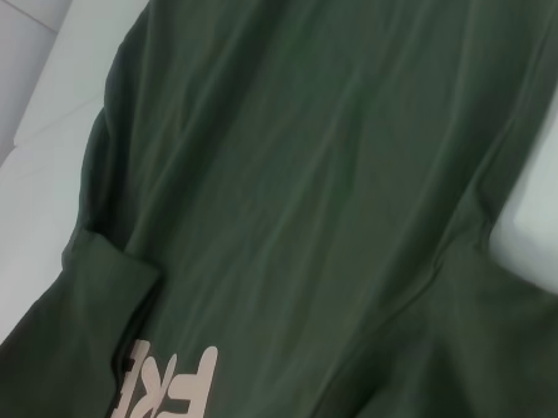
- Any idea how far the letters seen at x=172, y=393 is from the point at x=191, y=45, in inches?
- 12.2 inches
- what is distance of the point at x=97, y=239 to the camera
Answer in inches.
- 20.4 inches
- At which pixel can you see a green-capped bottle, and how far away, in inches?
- There isn't a green-capped bottle in this view.
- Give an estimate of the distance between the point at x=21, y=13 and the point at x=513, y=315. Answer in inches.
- 36.8 inches
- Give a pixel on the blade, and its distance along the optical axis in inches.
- I'd need a view that shows the blade, and this one doesn't.
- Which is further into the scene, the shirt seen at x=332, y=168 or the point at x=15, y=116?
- the point at x=15, y=116
